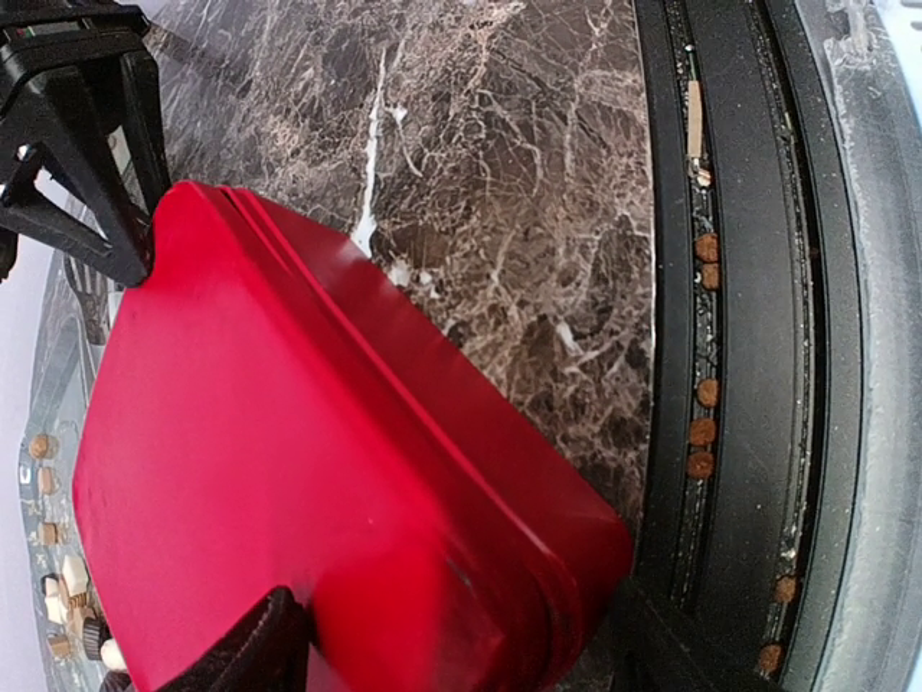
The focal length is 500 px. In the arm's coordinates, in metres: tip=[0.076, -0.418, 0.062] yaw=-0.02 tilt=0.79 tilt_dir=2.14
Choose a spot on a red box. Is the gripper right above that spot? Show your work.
Red box: pixel (293, 433)
Spot straight below the gripper: (460, 610)
Gap right in the picture ~ -0.027 m
Gap up in the picture ~ 0.037 m
Picture right, in the arm's axes = (cos(yaw), sin(yaw)) = (cos(-0.02), sin(-0.02)) = (1.000, -0.020)
Picture up, in the arm's axes = (-sin(yaw), cos(yaw)) = (0.020, 1.000)
Move = gap right * picture right + gap up * picture up = -0.027 * (1.000, -0.020) + 0.037 * (0.020, 1.000) = (-0.026, 0.038) m
New position = tip + move = (0.076, -0.418) + (-0.026, 0.038) = (0.050, -0.380) m
Distance to move = sqrt((-0.026)**2 + 0.038**2) = 0.046 m
Lined up (within 0.02 m)? 0.046 >= 0.02, so no
